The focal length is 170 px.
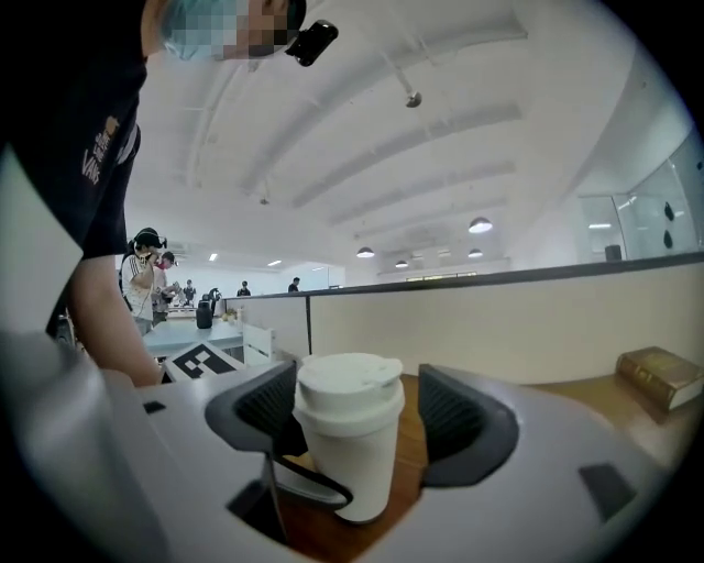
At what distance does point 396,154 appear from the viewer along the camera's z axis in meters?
2.67

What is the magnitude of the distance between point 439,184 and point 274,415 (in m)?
4.60

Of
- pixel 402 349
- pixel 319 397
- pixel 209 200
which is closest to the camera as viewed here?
pixel 319 397

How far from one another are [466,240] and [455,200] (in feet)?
6.88

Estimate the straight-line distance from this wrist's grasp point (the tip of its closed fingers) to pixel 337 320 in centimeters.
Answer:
54.0

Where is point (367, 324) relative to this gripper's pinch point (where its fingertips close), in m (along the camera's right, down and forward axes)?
(0.051, 0.091, 0.449)

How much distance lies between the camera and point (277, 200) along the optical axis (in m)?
3.97

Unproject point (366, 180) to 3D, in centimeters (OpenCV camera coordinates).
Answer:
(27.5, -239.4, 350.6)

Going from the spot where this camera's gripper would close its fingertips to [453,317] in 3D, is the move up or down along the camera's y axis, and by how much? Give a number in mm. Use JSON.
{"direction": "down", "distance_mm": 39}

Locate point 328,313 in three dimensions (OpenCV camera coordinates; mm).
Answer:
(-109, 127, 663)

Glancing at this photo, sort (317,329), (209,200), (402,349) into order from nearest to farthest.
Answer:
(402,349) → (317,329) → (209,200)

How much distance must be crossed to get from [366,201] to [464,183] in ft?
8.30

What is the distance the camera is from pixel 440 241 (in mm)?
5663

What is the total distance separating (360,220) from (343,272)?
6.407 ft

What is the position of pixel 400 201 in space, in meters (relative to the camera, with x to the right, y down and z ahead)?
(1.217, -2.159, 4.048)

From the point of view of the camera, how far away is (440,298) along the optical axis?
0.42 metres

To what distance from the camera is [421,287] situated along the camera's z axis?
0.46 metres

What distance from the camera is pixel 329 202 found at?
4.31 meters

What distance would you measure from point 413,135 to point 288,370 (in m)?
3.60

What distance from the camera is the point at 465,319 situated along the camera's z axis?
1.258ft

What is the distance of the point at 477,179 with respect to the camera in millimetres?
2916

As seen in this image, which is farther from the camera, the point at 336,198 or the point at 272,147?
the point at 336,198

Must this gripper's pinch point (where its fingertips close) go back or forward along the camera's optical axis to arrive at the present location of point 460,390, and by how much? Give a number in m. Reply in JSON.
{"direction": "back", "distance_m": 0.052}

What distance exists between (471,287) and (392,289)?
228 millimetres

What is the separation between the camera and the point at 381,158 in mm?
2780

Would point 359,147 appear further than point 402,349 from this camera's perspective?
Yes

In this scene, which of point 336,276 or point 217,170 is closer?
point 217,170
